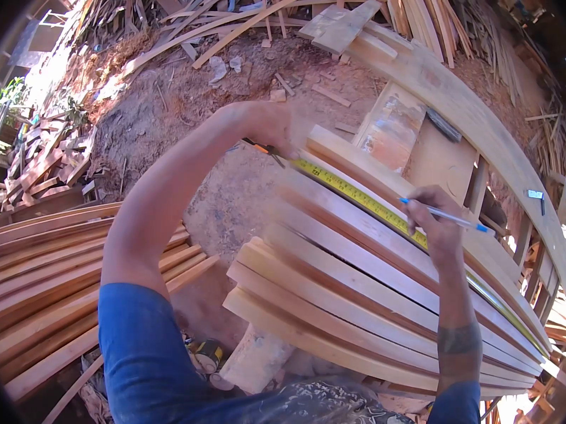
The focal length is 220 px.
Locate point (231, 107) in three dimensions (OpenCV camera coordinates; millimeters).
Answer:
(-67, -136, 253)

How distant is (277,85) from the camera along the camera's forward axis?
1290 millimetres

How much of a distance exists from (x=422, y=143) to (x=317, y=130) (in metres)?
0.346

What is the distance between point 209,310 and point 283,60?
1764 millimetres

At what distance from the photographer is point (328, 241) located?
0.366m

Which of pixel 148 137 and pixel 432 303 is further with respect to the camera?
pixel 148 137

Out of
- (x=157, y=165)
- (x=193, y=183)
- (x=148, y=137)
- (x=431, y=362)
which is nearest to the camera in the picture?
(x=157, y=165)

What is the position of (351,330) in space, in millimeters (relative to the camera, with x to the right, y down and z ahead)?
(126, 219, 346)

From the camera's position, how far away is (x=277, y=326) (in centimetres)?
35.7

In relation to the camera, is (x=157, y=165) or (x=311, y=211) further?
(x=311, y=211)

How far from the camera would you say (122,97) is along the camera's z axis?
1.203m

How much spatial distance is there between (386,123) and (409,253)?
0.316m

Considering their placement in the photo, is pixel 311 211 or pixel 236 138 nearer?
pixel 236 138

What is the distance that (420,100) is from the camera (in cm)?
46.6

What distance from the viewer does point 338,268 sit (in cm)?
36.2

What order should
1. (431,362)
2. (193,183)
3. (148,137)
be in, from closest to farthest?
(193,183) < (431,362) < (148,137)

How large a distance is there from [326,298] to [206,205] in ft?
3.609

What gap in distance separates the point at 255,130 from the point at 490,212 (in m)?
1.131

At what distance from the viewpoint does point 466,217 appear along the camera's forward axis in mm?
481

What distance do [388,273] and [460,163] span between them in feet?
1.475

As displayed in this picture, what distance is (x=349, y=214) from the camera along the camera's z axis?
1.189 ft

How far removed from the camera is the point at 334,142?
0.357 m

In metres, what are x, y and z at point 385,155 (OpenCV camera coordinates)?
(0.236, -0.132, 0.451)
